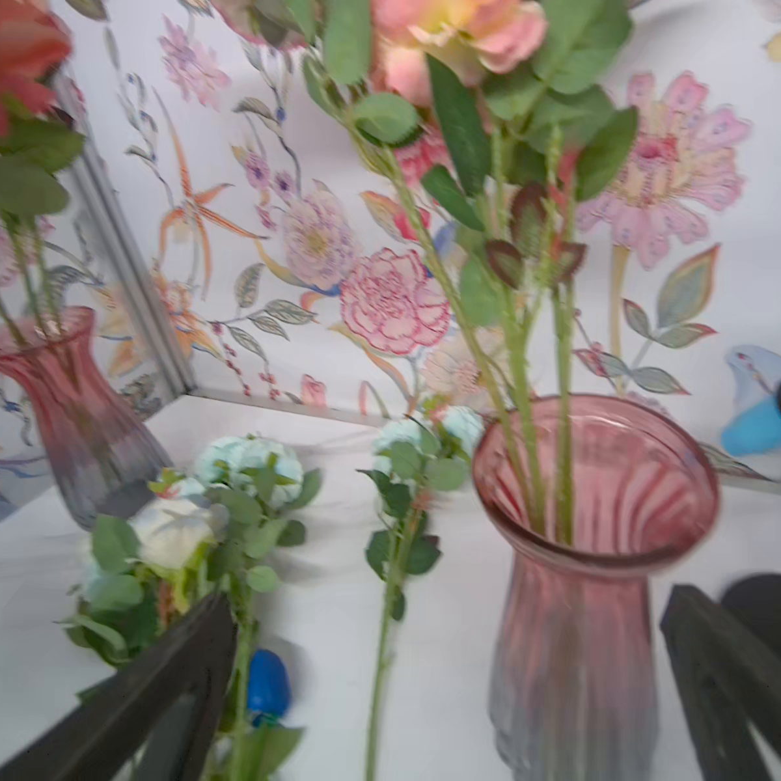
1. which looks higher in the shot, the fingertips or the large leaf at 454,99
The large leaf at 454,99.
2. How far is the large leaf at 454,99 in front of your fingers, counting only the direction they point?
133 millimetres.
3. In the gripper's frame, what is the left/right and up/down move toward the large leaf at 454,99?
Right: 2 millimetres, then up: 101 millimetres.
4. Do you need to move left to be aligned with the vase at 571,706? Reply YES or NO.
NO.
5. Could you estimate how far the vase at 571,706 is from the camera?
208 millimetres.
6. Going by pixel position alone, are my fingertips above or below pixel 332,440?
Below.
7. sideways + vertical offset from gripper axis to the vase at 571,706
Right: 59 millimetres, then down: 137 millimetres.
